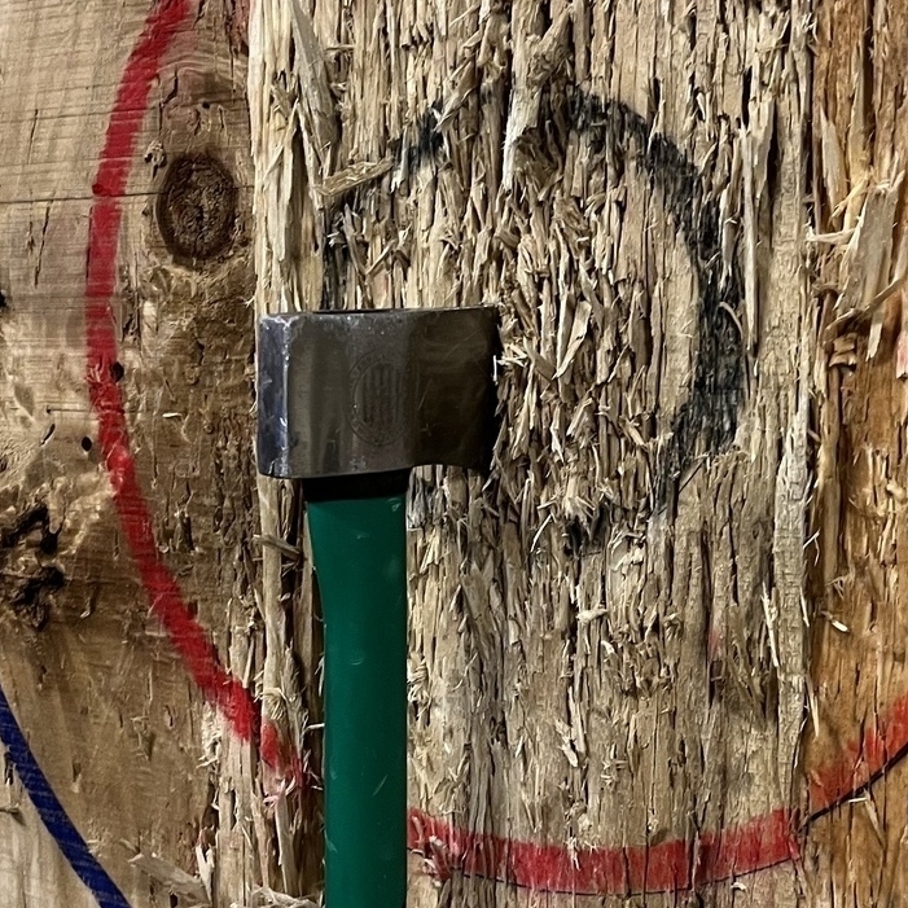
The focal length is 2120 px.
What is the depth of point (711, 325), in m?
0.849
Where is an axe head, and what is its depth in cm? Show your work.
Pixel: (374, 391)
Opposite edges: (258, 403), (494, 380)
Size in pixels = sqrt((494 - 258)**2 + (403 - 380)**2) = 237 px
Physical size ~ 9.3 cm
Distance from the camera = focal length * physical size / size in pixels = 2120 * 9.3 / 237 = 83.2 cm
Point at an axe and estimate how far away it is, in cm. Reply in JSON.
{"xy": [363, 604], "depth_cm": 83.9}
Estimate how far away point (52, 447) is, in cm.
101.8
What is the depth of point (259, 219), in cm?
93.9
